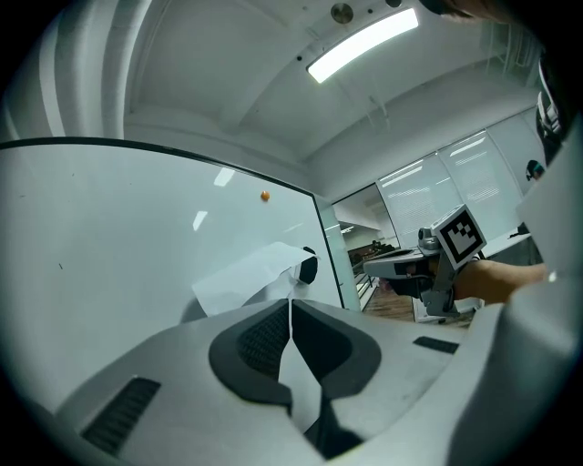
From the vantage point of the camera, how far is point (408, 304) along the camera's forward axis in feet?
7.290

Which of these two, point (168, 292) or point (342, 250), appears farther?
point (342, 250)

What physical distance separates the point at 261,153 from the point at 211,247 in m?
2.093

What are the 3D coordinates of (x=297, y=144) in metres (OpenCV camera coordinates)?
(0.110, -1.692, 2.360)

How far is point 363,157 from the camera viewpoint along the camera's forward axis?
2148mm

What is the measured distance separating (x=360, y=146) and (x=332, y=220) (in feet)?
4.926

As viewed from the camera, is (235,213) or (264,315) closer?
(264,315)

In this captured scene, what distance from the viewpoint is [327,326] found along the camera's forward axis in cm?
6.7

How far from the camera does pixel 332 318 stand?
7.3 cm

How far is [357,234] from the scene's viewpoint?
2.790m

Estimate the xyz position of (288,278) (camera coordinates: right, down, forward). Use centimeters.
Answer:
(-1.0, 13.1, 38.6)

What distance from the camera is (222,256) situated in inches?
10.69

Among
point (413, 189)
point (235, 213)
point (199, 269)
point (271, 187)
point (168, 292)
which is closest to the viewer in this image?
point (168, 292)

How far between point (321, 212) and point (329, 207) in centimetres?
43.3

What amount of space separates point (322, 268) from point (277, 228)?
0.256 m

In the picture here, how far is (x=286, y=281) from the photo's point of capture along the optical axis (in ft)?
1.233

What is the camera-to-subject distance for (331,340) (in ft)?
0.209
